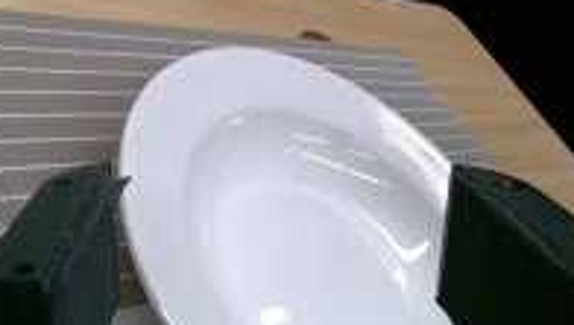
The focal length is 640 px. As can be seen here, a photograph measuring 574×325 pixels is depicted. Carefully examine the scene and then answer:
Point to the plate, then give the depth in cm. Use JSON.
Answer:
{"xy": [308, 250], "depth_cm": 28.1}

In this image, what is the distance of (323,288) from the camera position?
0.896 ft

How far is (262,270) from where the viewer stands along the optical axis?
25.7 cm

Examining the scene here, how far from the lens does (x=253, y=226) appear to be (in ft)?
0.877

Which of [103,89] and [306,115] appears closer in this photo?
[103,89]

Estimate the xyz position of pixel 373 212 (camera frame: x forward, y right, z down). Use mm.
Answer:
(317, 42, 25)

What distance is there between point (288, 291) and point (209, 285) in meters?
0.060

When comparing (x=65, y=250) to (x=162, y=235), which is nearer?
(x=65, y=250)

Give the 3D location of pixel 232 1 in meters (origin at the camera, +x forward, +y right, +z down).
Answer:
(0.399, -0.035, -0.101)

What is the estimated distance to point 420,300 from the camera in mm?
300

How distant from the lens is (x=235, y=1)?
40.0 centimetres

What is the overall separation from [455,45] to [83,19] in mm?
366

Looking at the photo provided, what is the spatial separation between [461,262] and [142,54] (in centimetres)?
24.3

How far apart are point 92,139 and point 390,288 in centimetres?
15.1

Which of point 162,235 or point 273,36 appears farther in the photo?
point 273,36

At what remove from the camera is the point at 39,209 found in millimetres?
81

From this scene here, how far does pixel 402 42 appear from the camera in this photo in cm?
51.1

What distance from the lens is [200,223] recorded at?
0.785 feet
